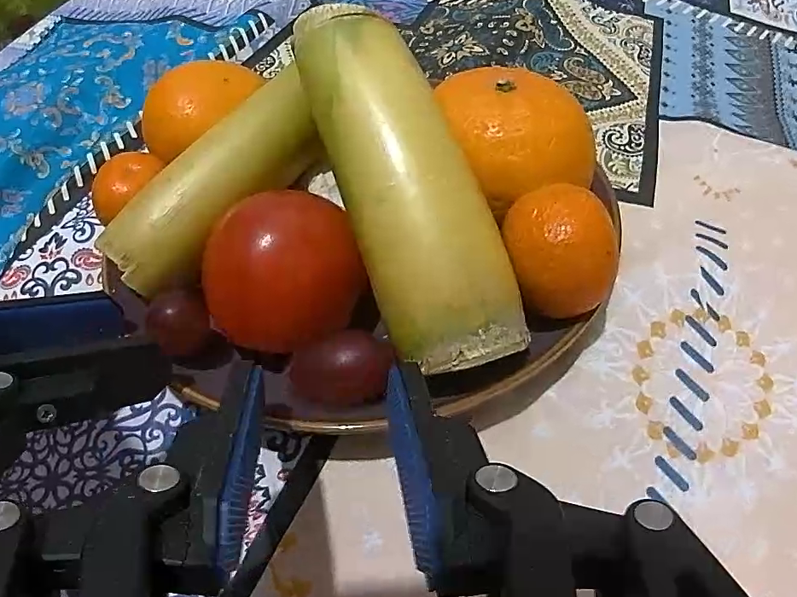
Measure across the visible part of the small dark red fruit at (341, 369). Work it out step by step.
Physical size ≈ 2.0 cm
Edge pixels: (341, 331), (341, 406)
Apparent size = 406 - 331 = 75 px
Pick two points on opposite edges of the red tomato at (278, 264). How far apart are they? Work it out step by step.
Physical size ≈ 4.4 cm
Edge pixels: (255, 194), (305, 344)
Apparent size = sqrt((305 - 255)^2 + (344 - 194)^2) = 158 px
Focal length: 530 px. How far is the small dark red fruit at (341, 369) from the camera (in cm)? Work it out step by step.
Depth = focal length * physical size / apparent size = 530 * 2.0 / 75 = 14.1 cm
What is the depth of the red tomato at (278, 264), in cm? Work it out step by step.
Depth = focal length * physical size / apparent size = 530 * 4.4 / 158 = 14.8 cm
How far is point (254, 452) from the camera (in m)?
0.099
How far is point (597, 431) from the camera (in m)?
0.133
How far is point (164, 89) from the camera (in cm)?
20.5
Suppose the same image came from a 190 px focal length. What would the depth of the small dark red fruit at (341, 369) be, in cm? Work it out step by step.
Depth = focal length * physical size / apparent size = 190 * 2.0 / 75 = 5.1 cm
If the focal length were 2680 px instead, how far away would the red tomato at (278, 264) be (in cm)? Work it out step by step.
Depth = focal length * physical size / apparent size = 2680 * 4.4 / 158 = 74.6 cm
